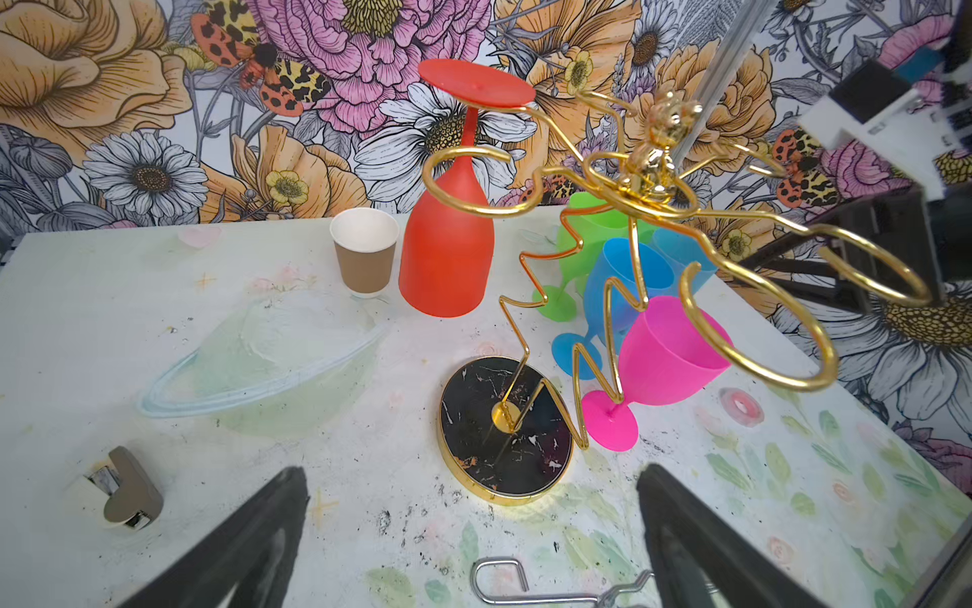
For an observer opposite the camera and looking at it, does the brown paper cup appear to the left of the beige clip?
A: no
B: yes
B
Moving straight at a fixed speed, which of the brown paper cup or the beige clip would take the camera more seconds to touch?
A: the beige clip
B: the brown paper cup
B
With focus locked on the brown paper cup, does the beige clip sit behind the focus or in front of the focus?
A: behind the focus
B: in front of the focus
B
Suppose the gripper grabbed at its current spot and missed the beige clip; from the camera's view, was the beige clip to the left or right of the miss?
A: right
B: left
B
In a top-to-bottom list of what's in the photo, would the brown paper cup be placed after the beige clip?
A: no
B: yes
A
